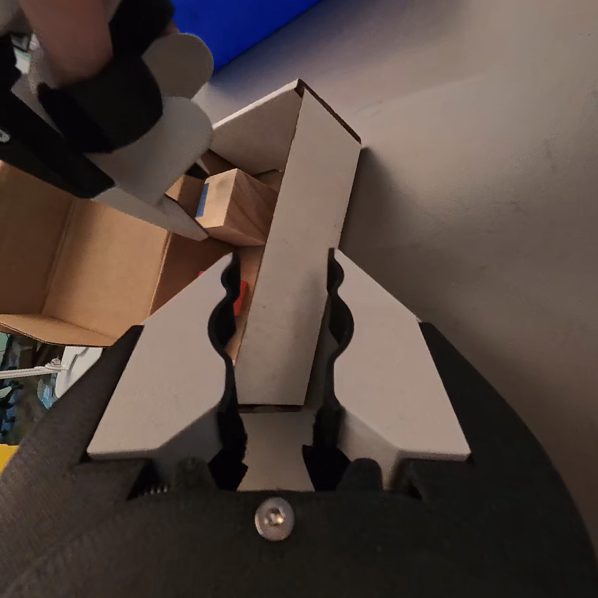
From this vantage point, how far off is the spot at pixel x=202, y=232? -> 183 mm
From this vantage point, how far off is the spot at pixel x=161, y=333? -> 90 mm
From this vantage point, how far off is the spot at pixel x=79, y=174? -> 122 mm
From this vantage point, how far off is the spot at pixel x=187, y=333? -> 90 mm
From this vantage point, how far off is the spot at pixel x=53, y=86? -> 104 mm
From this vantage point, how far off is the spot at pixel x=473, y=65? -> 157 mm
